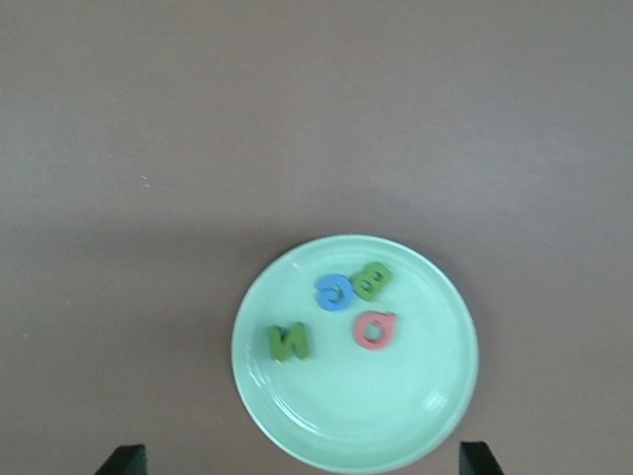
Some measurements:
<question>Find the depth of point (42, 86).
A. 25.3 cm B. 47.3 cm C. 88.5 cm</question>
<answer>B</answer>
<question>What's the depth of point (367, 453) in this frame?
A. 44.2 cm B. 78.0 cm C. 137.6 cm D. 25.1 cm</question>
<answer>A</answer>
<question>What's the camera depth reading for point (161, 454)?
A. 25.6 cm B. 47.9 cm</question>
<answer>B</answer>
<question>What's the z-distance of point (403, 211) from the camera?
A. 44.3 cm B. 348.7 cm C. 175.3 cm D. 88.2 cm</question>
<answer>A</answer>
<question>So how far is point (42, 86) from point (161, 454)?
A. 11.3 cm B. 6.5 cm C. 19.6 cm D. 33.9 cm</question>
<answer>D</answer>
